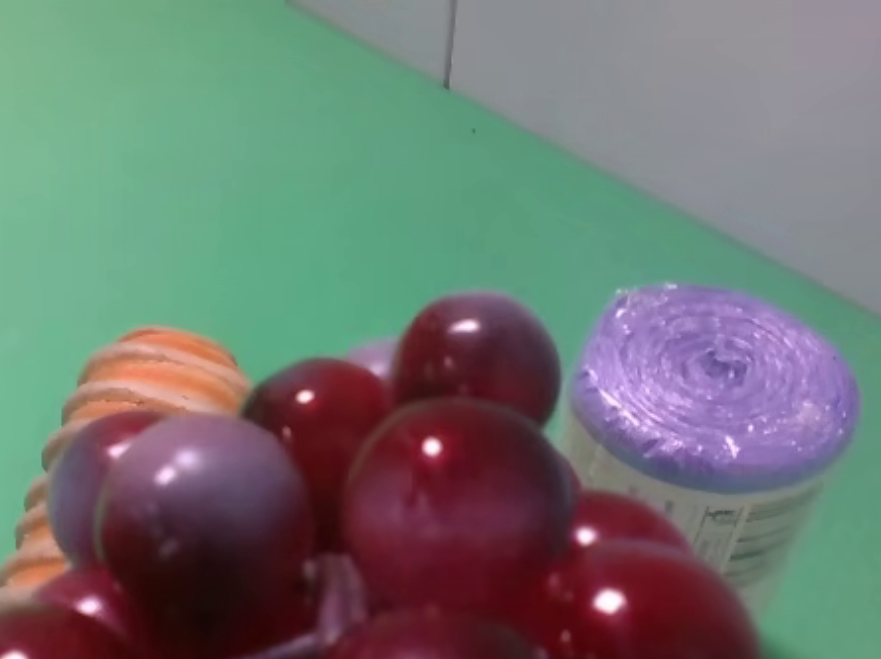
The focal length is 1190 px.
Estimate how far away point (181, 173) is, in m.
0.53
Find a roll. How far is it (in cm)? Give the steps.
Position in the image: (713, 414)
Opposite edges: (581, 362), (820, 487)
Size in the image = √((820 - 581)² + (487 - 362)²) = 270 px
Actual size ≈ 5.8 cm
Distance from the camera = focal length × actual size / size in the image = 1190 × 5.8 / 270 = 25.6 cm
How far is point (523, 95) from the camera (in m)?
0.54
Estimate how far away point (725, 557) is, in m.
0.28
